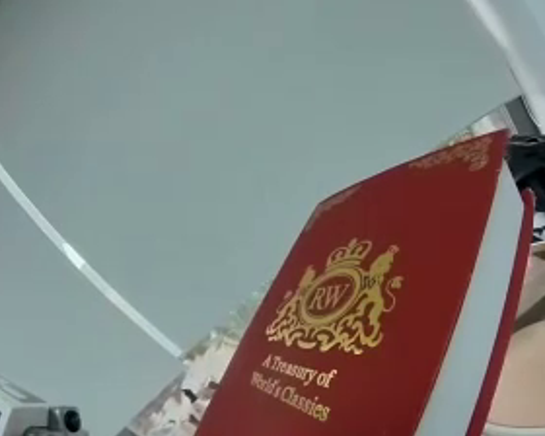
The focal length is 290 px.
> Give me the range from the camera to pixel <279, 370>. Report lengths in cm. Round it. Digits only.
13
> Distance between pixel <168, 363> and pixel <335, 170> please
Report lengths in cm. Round it. Digits only.
101
> camera-to-pixel <168, 363> minus camera-to-pixel <503, 82> (cm)? Round it. Digits only.
22
> Could you estimate how far pixel <386, 102> is from the camera (cm)? Round it. Digits only.
99
